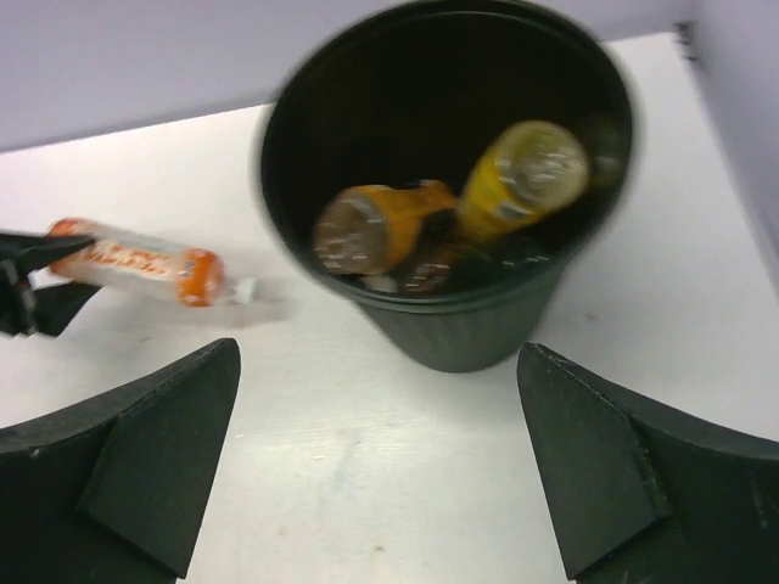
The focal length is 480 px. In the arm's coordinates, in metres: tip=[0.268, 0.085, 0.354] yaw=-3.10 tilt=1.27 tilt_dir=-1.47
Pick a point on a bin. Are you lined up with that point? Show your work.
Bin: at (469, 329)
Where the gripper would land if lowered straight down: (453, 447)
Offset right in the picture ≈ 0.025 m
Offset up in the picture ≈ 0.058 m
Picture right, in the arm's axes = (cos(yaw), sin(yaw)) = (cos(-3.10), sin(-3.10)) = (-0.999, -0.042)
Picture up, in the arm's axes = (-sin(yaw), cos(yaw)) = (0.042, -0.999)
Move = offset right × picture right + offset up × picture up = 0.025 × (-0.999, -0.042) + 0.058 × (0.042, -0.999) = (-0.023, -0.059) m
Goal = tip + move = (0.268, 0.085) + (-0.023, -0.059) = (0.245, 0.026) m
Length of the move = √((-0.023)² + (-0.059)²) = 0.063 m
Lined up (within 0.02 m)? 0.063 ≥ 0.02, so no
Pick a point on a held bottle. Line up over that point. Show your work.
Held bottle: at (140, 265)
Where the gripper would land if lowered straight down: (453, 447)
Offset right in the picture ≈ -0.302 m
Offset up in the picture ≈ 0.173 m
Picture right, in the arm's axes = (cos(yaw), sin(yaw)) = (cos(-3.10), sin(-3.10)) = (-0.999, -0.042)
Picture up, in the arm's axes = (-sin(yaw), cos(yaw)) = (0.042, -0.999)
Move = offset right × picture right + offset up × picture up = -0.302 × (-0.999, -0.042) + 0.173 × (0.042, -0.999) = (0.309, -0.160) m
Goal = tip + move = (0.268, 0.085) + (0.309, -0.160) = (0.577, -0.075) m
Length of the move = √(0.309² + (-0.160)²) = 0.348 m
Lined up to begin with (within 0.02 m)? 0.348 ≥ 0.02, so no
